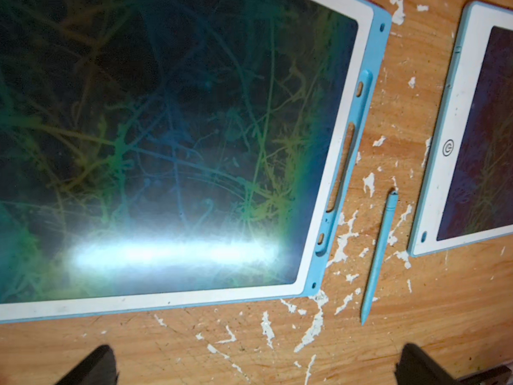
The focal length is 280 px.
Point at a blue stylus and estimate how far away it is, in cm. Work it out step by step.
Position in the image: (394, 194)
Opposite edges: (361, 323), (394, 190)
Size in pixels = √((394 - 361)² + (323 - 190)²) = 137 px
Real size ≈ 12.0 cm
Distance = focal length · real size / size in pixels = 280 · 12.0 / 137 = 24.5 cm
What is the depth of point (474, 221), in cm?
28.4
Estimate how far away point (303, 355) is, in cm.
24.9
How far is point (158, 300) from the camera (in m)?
0.17
